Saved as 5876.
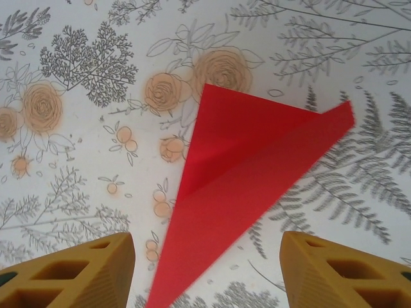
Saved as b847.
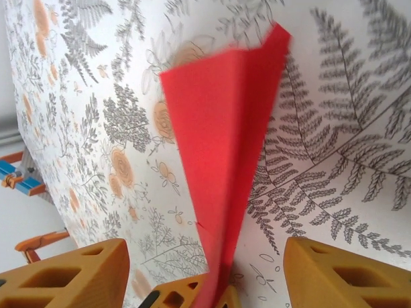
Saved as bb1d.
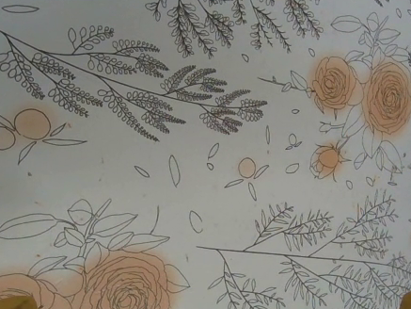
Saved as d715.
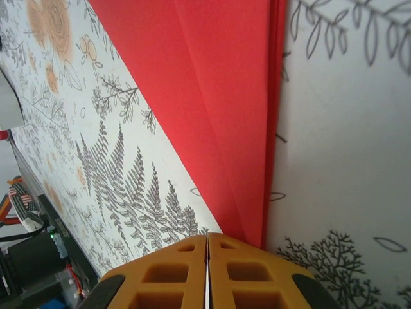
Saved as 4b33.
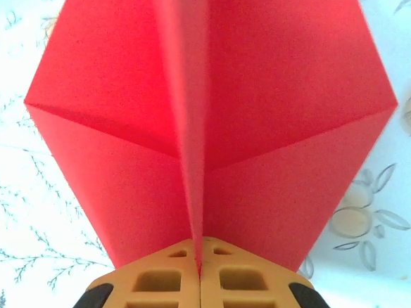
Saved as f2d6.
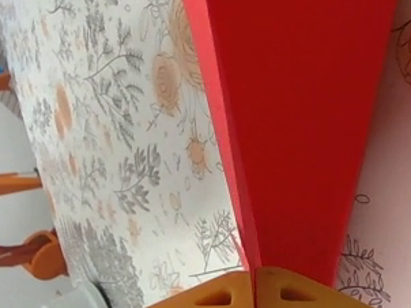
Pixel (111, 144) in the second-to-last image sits 0.078m from the camera.
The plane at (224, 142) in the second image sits 0.134m from the camera.
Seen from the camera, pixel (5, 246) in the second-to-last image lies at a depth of 0.131m.
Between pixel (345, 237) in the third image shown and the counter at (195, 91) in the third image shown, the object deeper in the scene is pixel (345, 237) in the third image shown.
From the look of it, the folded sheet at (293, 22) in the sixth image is 0.121m from the camera.
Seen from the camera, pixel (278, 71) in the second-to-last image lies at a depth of 0.077m.
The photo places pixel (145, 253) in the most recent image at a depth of 0.354m.
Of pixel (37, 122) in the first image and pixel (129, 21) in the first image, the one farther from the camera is pixel (37, 122) in the first image.
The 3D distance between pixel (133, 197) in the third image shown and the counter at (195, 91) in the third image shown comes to 0.051m.
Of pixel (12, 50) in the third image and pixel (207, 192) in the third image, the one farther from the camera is pixel (207, 192) in the third image.
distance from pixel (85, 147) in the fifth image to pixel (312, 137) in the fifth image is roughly 0.065m
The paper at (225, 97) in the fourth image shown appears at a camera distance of 0.073m.
